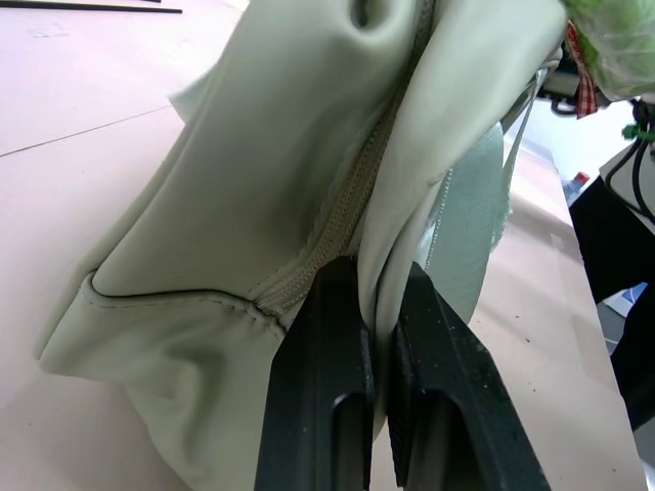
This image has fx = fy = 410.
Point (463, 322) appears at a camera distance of 0.064m.
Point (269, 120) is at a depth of 0.069m.
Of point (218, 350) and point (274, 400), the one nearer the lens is point (274, 400).
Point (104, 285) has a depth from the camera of 0.090m.
